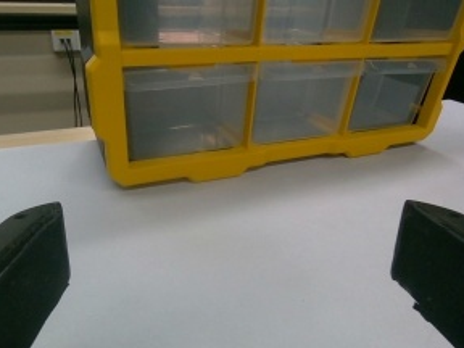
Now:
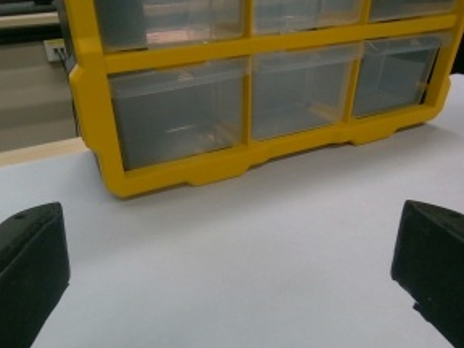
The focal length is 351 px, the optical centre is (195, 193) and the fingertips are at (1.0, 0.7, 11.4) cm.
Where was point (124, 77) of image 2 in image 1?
[137, 71]
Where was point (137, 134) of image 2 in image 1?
[144, 127]
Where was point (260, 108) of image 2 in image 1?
[261, 114]
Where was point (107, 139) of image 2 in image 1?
[115, 129]
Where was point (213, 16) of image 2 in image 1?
[225, 22]
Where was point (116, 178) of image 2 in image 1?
[121, 167]
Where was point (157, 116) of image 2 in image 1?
[163, 113]
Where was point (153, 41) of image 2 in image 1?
[165, 40]
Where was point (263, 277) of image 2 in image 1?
[256, 273]
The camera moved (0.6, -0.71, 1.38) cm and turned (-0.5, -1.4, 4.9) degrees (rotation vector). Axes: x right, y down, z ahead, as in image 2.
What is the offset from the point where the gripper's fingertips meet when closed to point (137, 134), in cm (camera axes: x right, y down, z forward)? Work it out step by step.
Same point in image 1: (144, 127)
Lens distortion: small
Corrected for the turn = (144, 127) rotated by (0.5, 1.4, -4.9) degrees = (147, 128)
Shift in x = 147 - 137 = 10 px
Pixels from centre = 147 - 195 = -48 px
Depth = (focal length * move right - pixels from centre * move ahead) / shift = (351 * 0.6 - (-48) * 1.38) / 10 = (210.6 - (-66.24)) / 10 = 276.84 / 10 = 27.7 cm
Right of the camera = (x - centre x) * depth / focal length = (137 - 195) * 27.7 / 351 = -4.6 cm
Down from the camera = (y - centre y) * depth / focal length = (134 - 193) * 27.7 / 351 = -4.7 cm
Offset = (right, down, depth) - fingertips = (-4.6, -4.7, 27.7) - (1.0, 0.7, 11.4) = (-5.6, -5.4, 16.3) cm
If I closed now, would that point be between the fingertips? no
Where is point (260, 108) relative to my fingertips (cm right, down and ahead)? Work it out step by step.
Same point in image 1: (261, 114)
Lens distortion: small
Corrected for the turn = (261, 114) rotated by (0.5, 1.4, -4.9) degrees = (263, 105)
Shift in x = 263 - 260 = 3 px, too small to triangulate
Depth ~ 32.2 cm
Right of the camera = (x - centre x) * depth / focal length = (260 - 195) * 32.2 / 351 = 6.0 cm
Down from the camera = (y - centre y) * depth / focal length = (108 - 193) * 32.2 / 351 = -7.8 cm
Offset = (right, down, depth) - fingertips = (6.0, -7.8, 32.2) - (1.0, 0.7, 11.4) = (5.0, -8.5, 20.8) cm
If I closed now, would that point be between the fingertips? no
